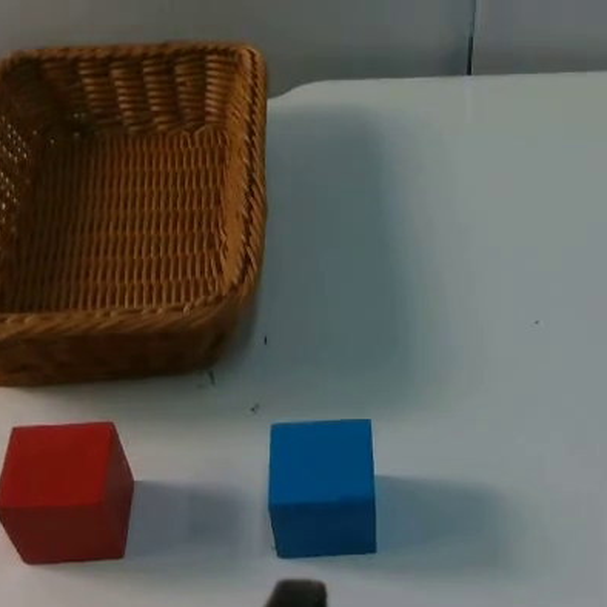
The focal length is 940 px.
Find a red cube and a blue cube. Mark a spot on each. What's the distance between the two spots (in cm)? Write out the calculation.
Red cube: pixel (65, 493), depth ≈ 43.7 cm
Blue cube: pixel (321, 487), depth ≈ 43.6 cm
Gap in the image plane ≈ 11.8 cm
Depth gap = 43.7 − 43.6 = 0.1 cm
Straight-line distance = √(gap in the image plane² + depth gap²) = √(11.8² + 0.1²) = 11.8 cm
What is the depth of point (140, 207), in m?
0.65
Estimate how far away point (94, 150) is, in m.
0.70
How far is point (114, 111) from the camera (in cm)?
70.0
